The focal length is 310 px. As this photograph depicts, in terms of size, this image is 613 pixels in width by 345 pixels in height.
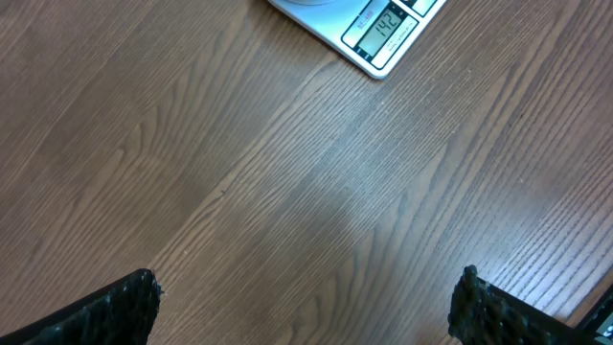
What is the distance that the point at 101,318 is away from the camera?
7.0cm

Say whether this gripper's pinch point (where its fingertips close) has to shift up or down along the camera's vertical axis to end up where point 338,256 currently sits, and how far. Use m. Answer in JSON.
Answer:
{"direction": "down", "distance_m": 0.055}

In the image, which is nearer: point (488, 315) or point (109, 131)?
point (488, 315)

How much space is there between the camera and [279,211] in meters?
0.342

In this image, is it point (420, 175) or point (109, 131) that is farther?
point (109, 131)

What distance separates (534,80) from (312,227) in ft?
0.926

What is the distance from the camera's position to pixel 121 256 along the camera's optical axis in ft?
1.168

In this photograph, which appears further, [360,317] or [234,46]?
[234,46]

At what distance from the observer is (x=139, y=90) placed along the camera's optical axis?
1.220 feet

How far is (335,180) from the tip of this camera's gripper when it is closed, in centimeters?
24.6

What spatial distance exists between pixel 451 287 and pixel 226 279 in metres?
0.238

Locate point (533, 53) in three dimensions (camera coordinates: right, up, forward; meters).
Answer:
(0.241, 0.128, 0.328)

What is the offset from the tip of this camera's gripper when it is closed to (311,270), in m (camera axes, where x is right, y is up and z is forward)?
(0.006, -0.071, 0.238)

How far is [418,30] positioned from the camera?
328 millimetres

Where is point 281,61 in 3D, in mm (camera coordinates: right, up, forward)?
(-30, 128, 356)

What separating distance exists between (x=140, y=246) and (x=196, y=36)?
25.5 centimetres

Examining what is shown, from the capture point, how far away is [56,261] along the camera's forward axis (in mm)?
364

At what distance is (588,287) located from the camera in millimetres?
303

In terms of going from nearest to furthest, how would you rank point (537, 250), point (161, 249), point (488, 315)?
point (488, 315)
point (537, 250)
point (161, 249)

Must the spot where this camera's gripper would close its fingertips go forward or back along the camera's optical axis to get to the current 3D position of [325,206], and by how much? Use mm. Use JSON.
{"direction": "forward", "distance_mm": 242}

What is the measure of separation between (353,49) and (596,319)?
35.3 centimetres

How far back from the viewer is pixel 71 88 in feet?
1.254

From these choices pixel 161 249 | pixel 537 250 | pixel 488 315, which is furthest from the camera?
pixel 161 249

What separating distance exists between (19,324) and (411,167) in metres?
0.485

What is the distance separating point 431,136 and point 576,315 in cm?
22.4

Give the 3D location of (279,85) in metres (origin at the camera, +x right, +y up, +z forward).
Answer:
(-0.032, 0.099, 0.354)

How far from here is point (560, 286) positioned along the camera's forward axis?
30.6cm
